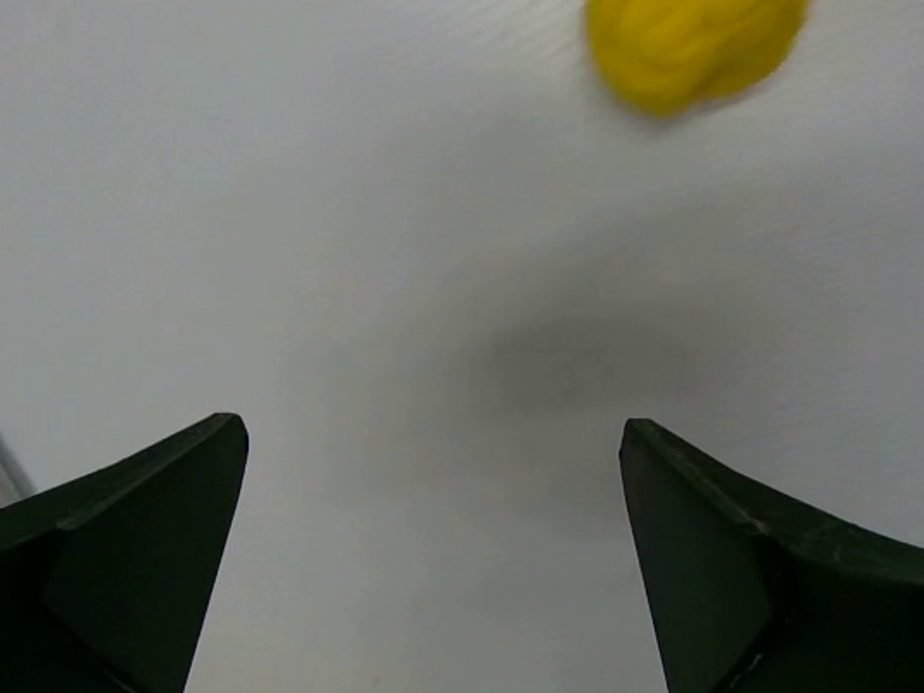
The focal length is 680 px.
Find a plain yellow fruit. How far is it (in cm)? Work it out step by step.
Pixel: (700, 12)
Opposite edges: (584, 25), (802, 25)
Span in the image = 802 − 584 = 218 px
True span ≈ 5.9 cm
Distance = focal length × true span / span in the image = 680 × 5.9 / 218 = 18.4 cm
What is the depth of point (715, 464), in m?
0.11
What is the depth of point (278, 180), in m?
0.28
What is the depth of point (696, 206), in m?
0.24
